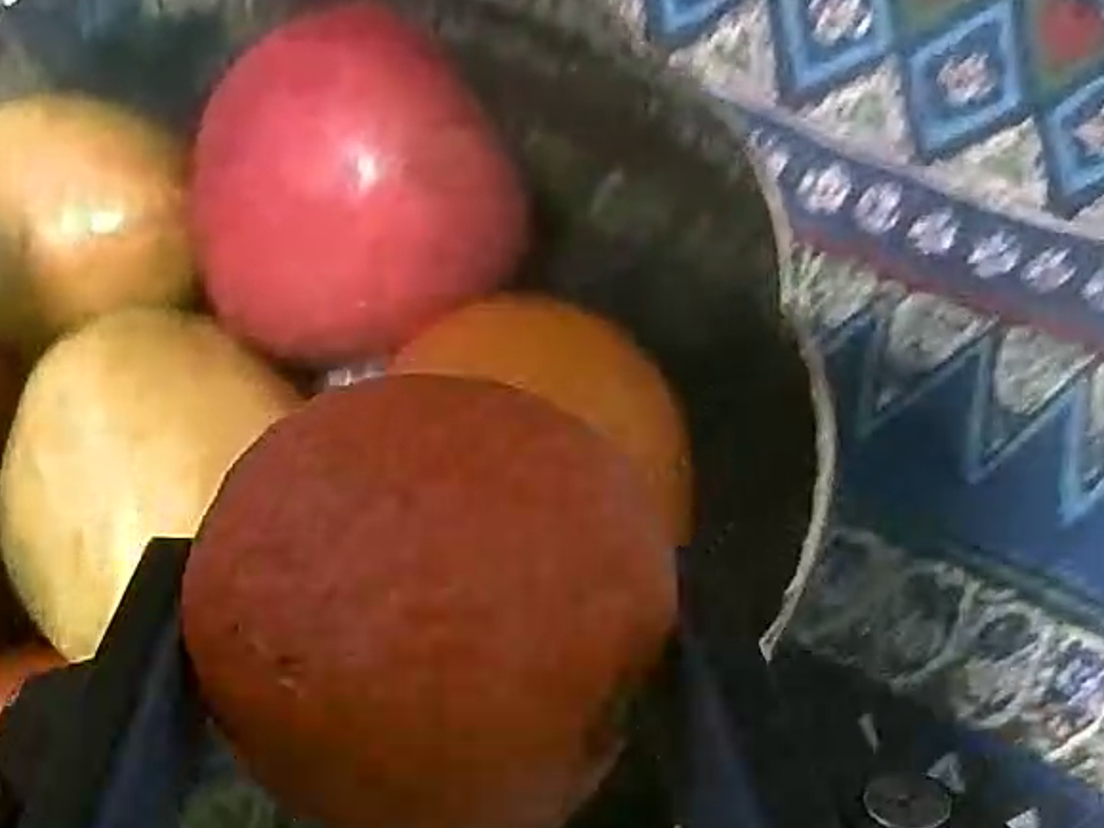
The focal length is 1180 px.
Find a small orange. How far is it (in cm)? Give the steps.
Location: (567, 353)
Endpoints: (449, 314), (688, 459)
Size in pixels = sqrt((688 - 449)**2 + (459 - 314)**2) = 280 px
Real size ~ 4.8 cm
Depth = focal length * real size / size in pixels = 1180 * 4.8 / 280 = 20.2 cm
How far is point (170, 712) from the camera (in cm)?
9.5
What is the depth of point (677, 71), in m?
0.221
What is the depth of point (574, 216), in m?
0.245
